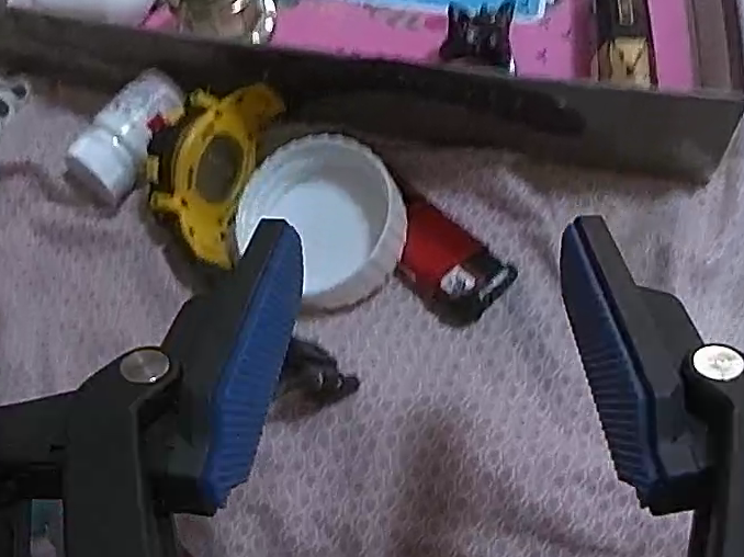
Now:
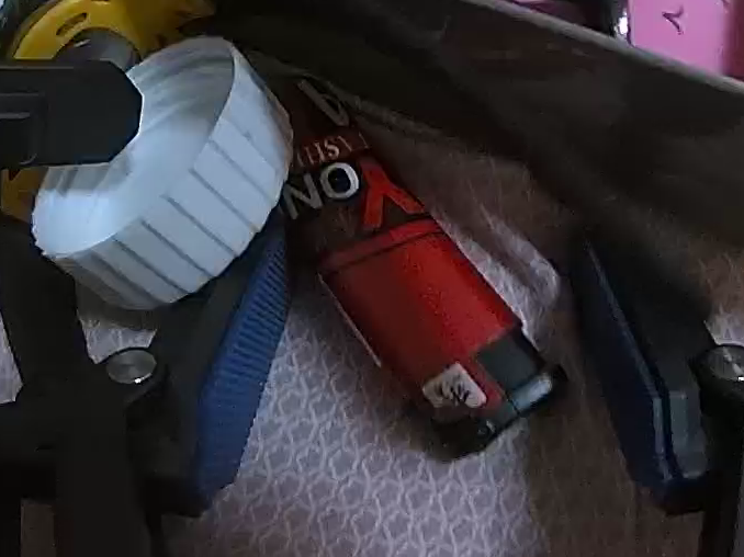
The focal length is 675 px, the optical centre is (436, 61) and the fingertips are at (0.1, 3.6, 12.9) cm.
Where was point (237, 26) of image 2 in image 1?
[301, 113]
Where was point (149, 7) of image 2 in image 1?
[250, 113]
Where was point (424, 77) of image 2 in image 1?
[407, 114]
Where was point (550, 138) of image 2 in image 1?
[484, 132]
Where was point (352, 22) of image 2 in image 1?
[363, 95]
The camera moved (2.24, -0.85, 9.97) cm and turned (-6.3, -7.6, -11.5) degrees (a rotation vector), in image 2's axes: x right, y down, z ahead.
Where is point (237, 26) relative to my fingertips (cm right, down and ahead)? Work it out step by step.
In image 1: (301, 113)
Lens distortion: small
Without the rotation = (301, 113) rotated by (6.3, 7.6, 11.5) degrees = (392, 20)
Disparity in x = 392 - 237 = 155 px
Pixels from centre = 392 - 436 = -44 px
Depth = (focal length * move right - pixels from centre * move ahead) / disparity = (675 * 2.24 - (-44) * 9.97) / 155 = (1512 - (-438.68)) / 155 = 1950.68 / 155 = 12.6 cm
Right of the camera = (x - centre x) * depth / focal length = (237 - 436) * 12.6 / 675 = -3.7 cm
Down from the camera = (y - centre y) * depth / focal length = (26 - 61) * 12.6 / 675 = -0.7 cm
Offset = (right, down, depth) - fingertips = (-3.7, -0.7, 12.6) - (0.1, 3.6, 12.9) = (-3.8, -4.3, -0.3) cm
If I closed now, would that point be between the fingertips? no
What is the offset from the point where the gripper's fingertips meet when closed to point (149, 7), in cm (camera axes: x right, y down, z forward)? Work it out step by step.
In image 1: (250, 113)
Lens distortion: noticeable, but triangulation still works here
Without the rotation = (250, 113) rotated by (6.3, 7.6, 11.5) degrees = (344, 10)
Disparity in x = 344 - 149 = 195 px
Pixels from centre = 344 - 436 = -92 px
Depth = (focal length * move right - pixels from centre * move ahead) / disparity = (675 * 2.24 - (-92) * 9.97) / 195 = (1512 - (-917.24)) / 195 = 2429.24 / 195 = 12.5 cm
Right of the camera ~ -5.7 cm
Down from the camera ~ -1.1 cm
Offset = (right, down, depth) - fingertips = (-5.7, -1.1, 12.5) - (0.1, 3.6, 12.9) = (-5.8, -4.7, -0.4) cm
If I closed now, would that point be between the fingertips? no
